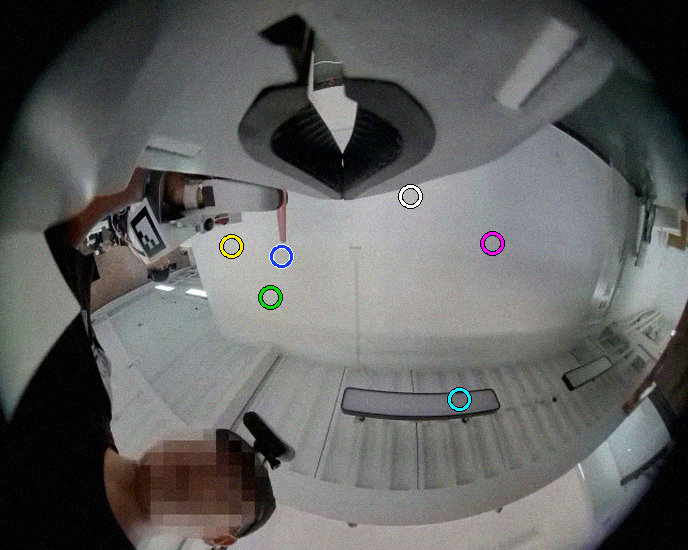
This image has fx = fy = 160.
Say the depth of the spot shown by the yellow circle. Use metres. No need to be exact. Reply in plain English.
Depth: 1.5m.
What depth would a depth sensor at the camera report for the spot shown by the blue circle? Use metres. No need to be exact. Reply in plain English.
It's roughly 1.4m from the lens.
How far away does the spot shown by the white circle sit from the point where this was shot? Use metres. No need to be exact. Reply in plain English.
The depth is 1.0m.
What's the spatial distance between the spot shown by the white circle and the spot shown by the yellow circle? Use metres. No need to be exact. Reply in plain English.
About 1.8m, straight-line.
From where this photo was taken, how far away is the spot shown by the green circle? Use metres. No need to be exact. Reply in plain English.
Roughly 1.7m.
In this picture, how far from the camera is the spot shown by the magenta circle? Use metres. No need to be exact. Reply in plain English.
Looks like 1.0m.
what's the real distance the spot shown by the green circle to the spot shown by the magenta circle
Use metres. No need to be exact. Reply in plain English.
I get 2.1m.
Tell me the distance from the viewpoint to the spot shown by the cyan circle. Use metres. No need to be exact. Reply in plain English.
Somewhere near 0.9m.
